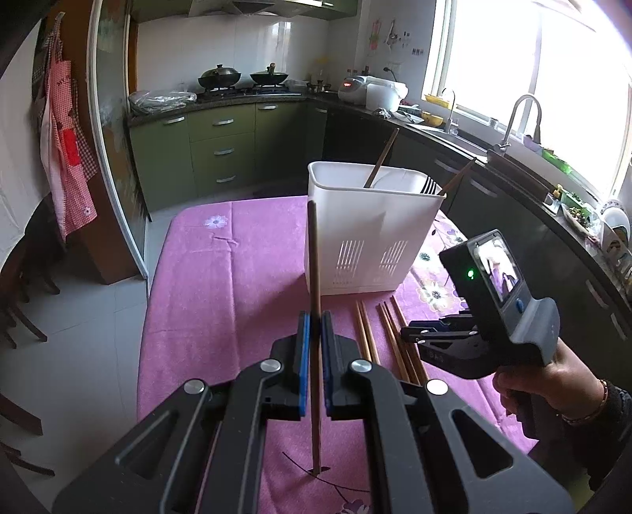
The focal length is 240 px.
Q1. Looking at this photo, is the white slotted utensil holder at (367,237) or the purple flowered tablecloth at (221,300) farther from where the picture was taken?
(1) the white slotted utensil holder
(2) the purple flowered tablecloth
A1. (2)

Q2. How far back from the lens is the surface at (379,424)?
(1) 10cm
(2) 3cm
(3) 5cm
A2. (3)

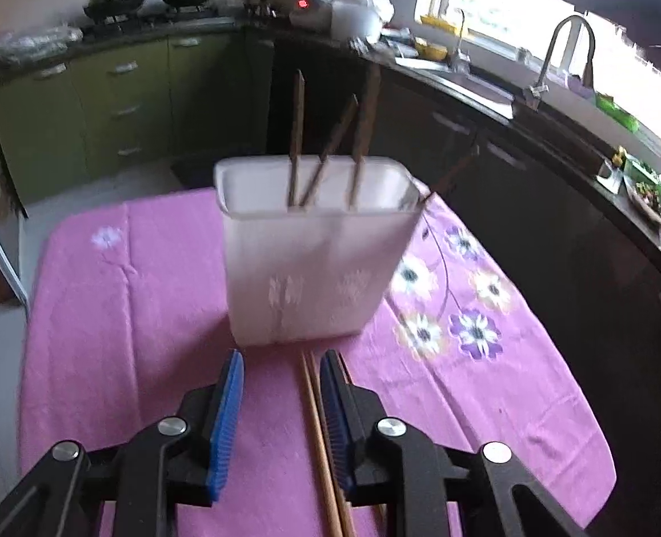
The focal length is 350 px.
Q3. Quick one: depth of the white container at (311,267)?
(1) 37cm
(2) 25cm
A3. (2)

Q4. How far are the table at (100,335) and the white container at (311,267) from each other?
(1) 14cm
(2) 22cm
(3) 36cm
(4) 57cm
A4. (2)

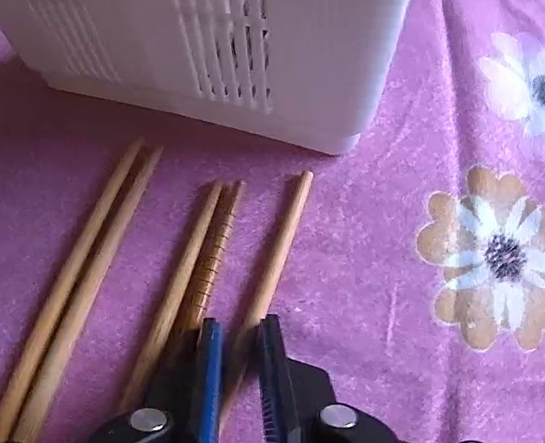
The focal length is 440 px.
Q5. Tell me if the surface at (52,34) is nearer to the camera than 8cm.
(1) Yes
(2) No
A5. (2)

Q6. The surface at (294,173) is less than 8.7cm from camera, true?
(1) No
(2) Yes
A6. (1)

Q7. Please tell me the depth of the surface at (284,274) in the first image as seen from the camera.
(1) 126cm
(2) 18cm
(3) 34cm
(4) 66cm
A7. (3)

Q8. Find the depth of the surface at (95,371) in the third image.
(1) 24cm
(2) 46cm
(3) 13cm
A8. (3)

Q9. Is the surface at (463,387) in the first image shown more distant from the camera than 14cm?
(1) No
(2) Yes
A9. (2)

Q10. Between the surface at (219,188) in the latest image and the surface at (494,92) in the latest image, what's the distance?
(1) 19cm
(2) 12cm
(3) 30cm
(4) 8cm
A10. (2)

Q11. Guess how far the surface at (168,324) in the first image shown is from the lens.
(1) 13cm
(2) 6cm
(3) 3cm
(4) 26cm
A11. (4)

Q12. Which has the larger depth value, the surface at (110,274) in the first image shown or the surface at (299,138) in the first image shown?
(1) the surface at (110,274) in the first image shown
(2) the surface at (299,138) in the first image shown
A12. (2)

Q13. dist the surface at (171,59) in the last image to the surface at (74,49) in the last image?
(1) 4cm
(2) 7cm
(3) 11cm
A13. (1)

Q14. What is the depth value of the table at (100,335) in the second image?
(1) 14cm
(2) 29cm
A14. (2)

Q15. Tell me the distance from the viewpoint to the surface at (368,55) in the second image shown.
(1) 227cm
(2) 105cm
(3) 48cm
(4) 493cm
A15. (2)

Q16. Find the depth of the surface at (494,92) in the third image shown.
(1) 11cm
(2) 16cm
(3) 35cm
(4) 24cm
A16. (2)

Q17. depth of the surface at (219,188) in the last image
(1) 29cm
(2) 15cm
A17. (2)

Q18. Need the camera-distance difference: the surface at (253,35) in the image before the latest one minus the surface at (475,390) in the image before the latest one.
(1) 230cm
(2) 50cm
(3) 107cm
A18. (3)

